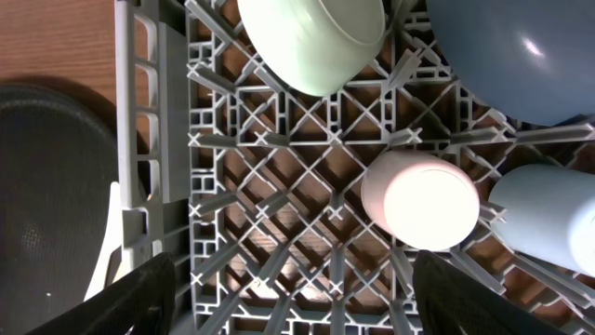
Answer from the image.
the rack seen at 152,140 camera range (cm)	27
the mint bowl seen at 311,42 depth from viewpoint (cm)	19
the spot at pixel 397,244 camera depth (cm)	28
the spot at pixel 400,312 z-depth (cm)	28
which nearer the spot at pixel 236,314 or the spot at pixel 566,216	spot at pixel 566,216
